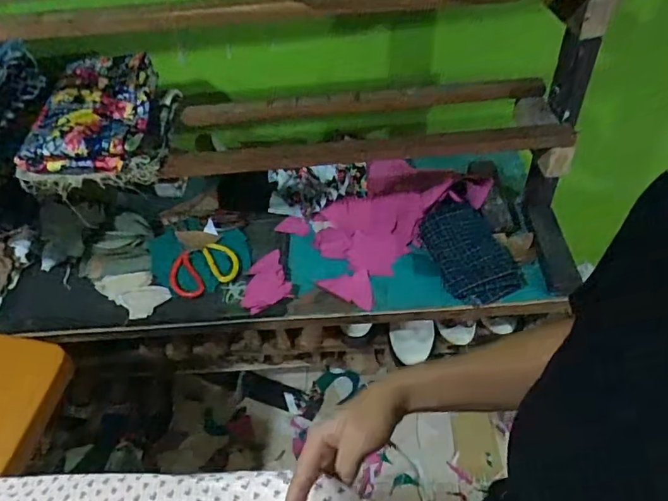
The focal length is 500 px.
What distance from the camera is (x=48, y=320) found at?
0.901m

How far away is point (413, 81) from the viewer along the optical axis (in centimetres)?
103.3

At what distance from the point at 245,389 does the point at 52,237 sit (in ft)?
2.214

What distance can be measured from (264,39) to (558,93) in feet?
1.774

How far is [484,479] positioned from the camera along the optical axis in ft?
4.191

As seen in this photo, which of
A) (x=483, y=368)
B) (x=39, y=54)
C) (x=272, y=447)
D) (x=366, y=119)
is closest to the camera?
(x=483, y=368)

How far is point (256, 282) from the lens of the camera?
92.9 cm

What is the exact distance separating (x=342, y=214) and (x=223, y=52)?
0.390 meters

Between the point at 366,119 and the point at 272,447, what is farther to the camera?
the point at 272,447

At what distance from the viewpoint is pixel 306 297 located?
2.966 ft

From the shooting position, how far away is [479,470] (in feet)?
4.246

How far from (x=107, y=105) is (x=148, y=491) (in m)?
0.650

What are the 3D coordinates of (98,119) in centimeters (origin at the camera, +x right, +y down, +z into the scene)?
(-38.2, -21.3, 81.6)

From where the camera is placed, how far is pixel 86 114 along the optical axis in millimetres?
819

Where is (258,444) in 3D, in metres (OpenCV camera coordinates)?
(-0.207, 0.532, 1.374)

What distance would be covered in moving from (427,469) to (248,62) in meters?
1.069

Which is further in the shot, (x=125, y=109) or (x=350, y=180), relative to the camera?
(x=350, y=180)

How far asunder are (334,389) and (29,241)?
2.809 feet

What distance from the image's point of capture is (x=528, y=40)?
1.094m

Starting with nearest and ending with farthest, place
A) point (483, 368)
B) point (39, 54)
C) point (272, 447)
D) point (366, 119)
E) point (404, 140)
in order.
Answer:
point (483, 368) → point (404, 140) → point (39, 54) → point (366, 119) → point (272, 447)

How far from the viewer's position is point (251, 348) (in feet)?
3.660

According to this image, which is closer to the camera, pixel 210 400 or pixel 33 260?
pixel 33 260

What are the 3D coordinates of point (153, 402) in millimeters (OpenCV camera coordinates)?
(-509, 430, 1417)
